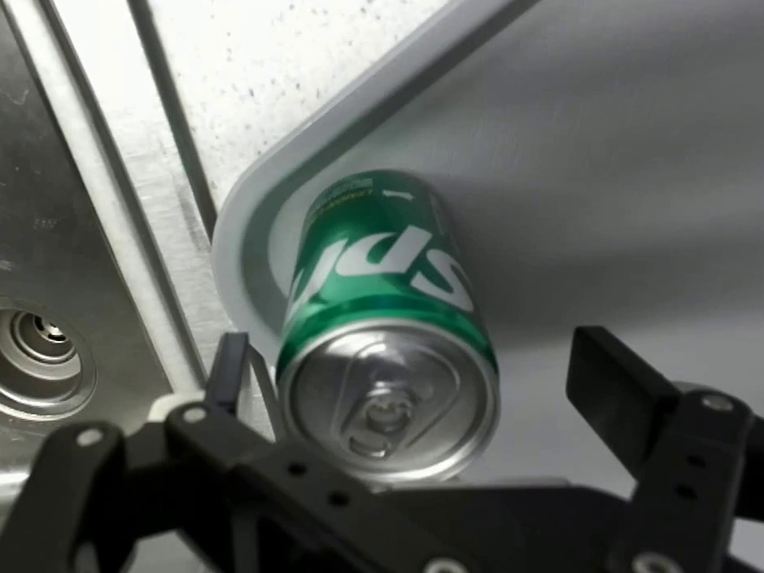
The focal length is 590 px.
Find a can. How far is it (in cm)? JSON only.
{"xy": [385, 369], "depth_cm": 13.9}
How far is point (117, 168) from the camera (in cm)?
23.4
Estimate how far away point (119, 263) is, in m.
0.26
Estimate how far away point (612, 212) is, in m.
0.22
